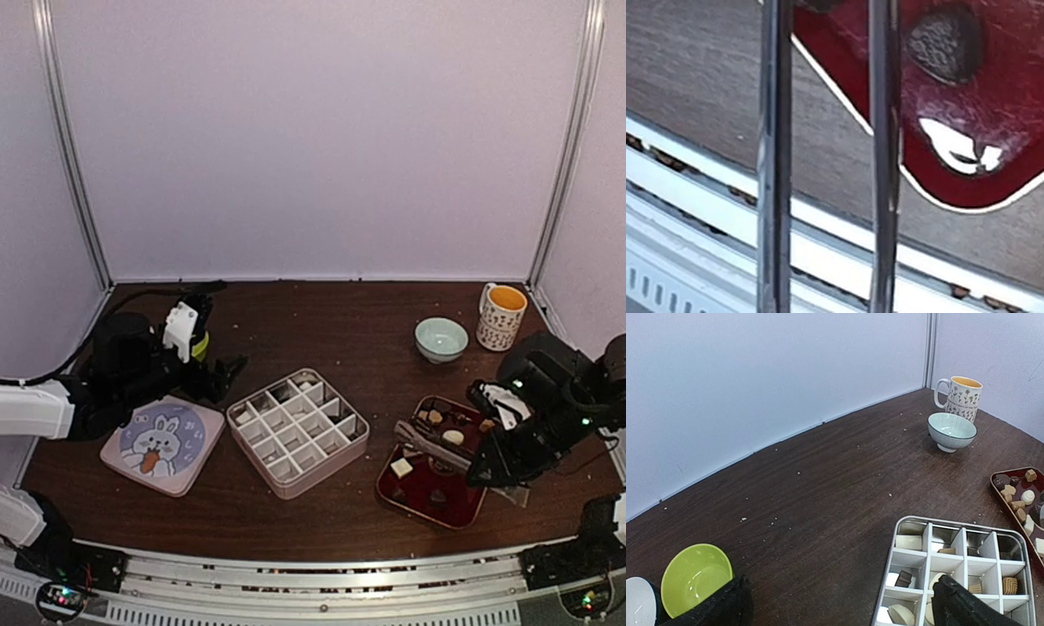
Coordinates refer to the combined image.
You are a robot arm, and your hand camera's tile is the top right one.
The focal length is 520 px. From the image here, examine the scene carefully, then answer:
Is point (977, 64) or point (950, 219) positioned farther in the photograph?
point (950, 219)

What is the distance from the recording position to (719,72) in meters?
0.25

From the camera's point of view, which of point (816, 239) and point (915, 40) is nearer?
point (915, 40)

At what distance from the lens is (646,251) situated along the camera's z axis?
305 millimetres

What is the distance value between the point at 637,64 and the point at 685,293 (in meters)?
0.14

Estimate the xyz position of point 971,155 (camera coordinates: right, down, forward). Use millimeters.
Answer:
(60, 0, 223)

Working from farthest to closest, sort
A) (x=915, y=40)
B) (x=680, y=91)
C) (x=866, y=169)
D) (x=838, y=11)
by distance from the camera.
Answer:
(x=680, y=91)
(x=866, y=169)
(x=838, y=11)
(x=915, y=40)

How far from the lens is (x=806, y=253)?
0.27m

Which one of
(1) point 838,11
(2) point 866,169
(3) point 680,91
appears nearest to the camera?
(1) point 838,11

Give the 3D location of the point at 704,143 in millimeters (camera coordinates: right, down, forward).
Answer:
(-69, -6, 269)

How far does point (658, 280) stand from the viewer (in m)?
0.31

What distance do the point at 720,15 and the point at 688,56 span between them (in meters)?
0.03

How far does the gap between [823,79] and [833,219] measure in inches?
2.78

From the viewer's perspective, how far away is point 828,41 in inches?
8.70

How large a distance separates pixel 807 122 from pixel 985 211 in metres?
0.09

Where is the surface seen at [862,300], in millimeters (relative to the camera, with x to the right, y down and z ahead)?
(15, 79, 276)

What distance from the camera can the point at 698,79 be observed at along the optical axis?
259mm

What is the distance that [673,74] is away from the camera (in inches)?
10.37

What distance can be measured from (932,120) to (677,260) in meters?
0.17

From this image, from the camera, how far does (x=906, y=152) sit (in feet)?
0.72

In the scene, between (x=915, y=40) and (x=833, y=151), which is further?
(x=833, y=151)

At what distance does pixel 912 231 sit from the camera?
24.7 centimetres
